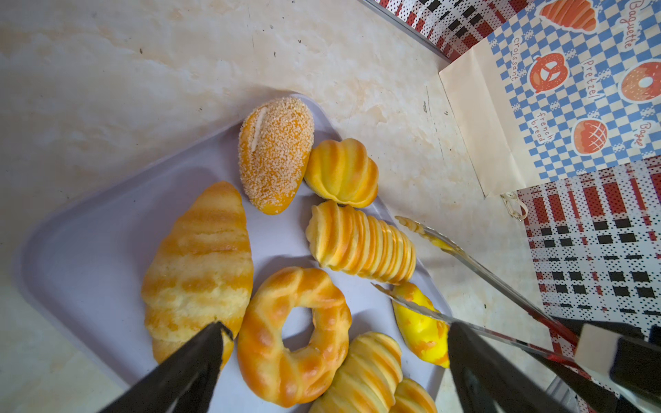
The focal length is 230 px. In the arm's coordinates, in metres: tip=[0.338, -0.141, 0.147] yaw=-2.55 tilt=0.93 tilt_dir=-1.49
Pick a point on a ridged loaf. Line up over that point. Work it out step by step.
Ridged loaf: pixel (360, 243)
Where the gripper would land: (253, 312)
Offset right in the picture ~ 0.098 m
Offset up in the picture ~ 0.057 m
Picture right, in the arm's axes = (cos(yaw), sin(yaw)) = (cos(-2.55), sin(-2.55)) = (-0.830, -0.558)
Picture up, in the arm's axes = (-sin(yaw), cos(yaw)) = (0.558, -0.830)
Move = offset right * picture right + offset up * picture up = 0.098 * (-0.830, -0.558) + 0.057 * (0.558, -0.830) = (-0.050, -0.102) m
New position = tip + move = (0.338, -0.141) + (-0.050, -0.102) = (0.288, -0.243) m
Distance to move = sqrt((-0.050)**2 + (-0.102)**2) = 0.114 m
Lined up to begin with (within 0.02 m)? 0.114 >= 0.02, so no
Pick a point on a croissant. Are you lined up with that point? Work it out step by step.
Croissant: pixel (200, 267)
Where the gripper would land: (253, 312)
Offset right in the picture ~ -0.043 m
Offset up in the picture ~ 0.029 m
Picture right, in the arm's axes = (cos(yaw), sin(yaw)) = (cos(-2.55), sin(-2.55)) = (-0.830, -0.558)
Picture up, in the arm's axes = (-sin(yaw), cos(yaw)) = (0.558, -0.830)
Move = offset right * picture right + offset up * picture up = -0.043 * (-0.830, -0.558) + 0.029 * (0.558, -0.830) = (0.052, 0.000) m
New position = tip + move = (0.338, -0.141) + (0.052, 0.000) = (0.390, -0.141) m
Distance to move = sqrt(0.052**2 + 0.000**2) = 0.052 m
Lined up (within 0.02 m)? 0.052 >= 0.02, so no
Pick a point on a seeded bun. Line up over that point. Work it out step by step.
Seeded bun: pixel (274, 153)
Where the gripper would land: (253, 312)
Offset right in the picture ~ -0.002 m
Offset up in the picture ~ 0.118 m
Picture right, in the arm's axes = (cos(yaw), sin(yaw)) = (cos(-2.55), sin(-2.55)) = (-0.830, -0.558)
Picture up, in the arm's axes = (-sin(yaw), cos(yaw)) = (0.558, -0.830)
Move = offset right * picture right + offset up * picture up = -0.002 * (-0.830, -0.558) + 0.118 * (0.558, -0.830) = (0.068, -0.097) m
New position = tip + move = (0.338, -0.141) + (0.068, -0.097) = (0.406, -0.238) m
Distance to move = sqrt(0.068**2 + (-0.097)**2) = 0.118 m
Lined up to begin with (within 0.02 m)? 0.118 >= 0.02, so no
